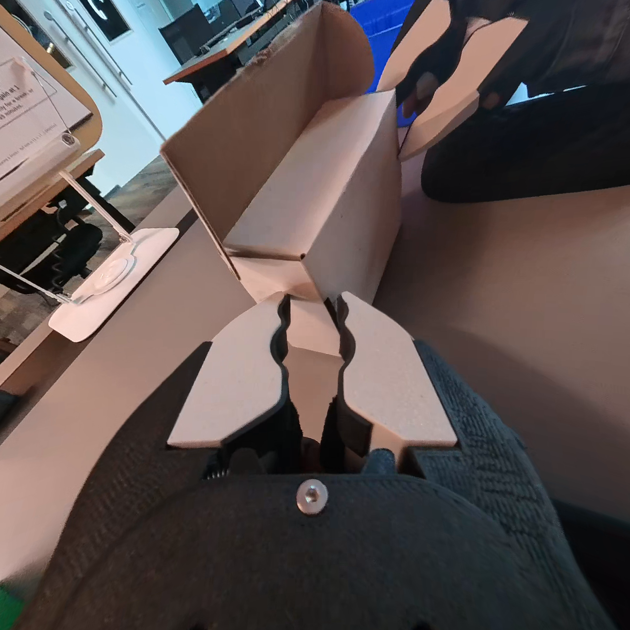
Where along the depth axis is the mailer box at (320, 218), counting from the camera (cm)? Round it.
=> 12 cm
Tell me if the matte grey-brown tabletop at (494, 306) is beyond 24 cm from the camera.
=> no
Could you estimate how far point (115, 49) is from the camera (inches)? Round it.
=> 140 in
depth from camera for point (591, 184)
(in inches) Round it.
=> 8 in
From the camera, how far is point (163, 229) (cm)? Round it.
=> 47 cm
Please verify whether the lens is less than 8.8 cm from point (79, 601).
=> yes
